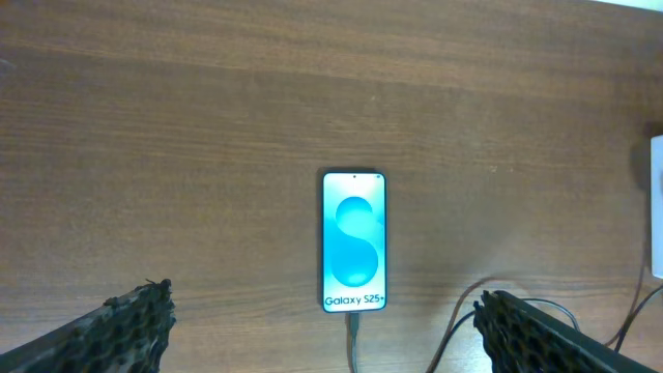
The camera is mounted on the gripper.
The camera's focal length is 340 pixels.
Distance, please: fingertips to the phone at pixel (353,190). Report lengths in m. Round it. Reply in plain English. 0.30 m.
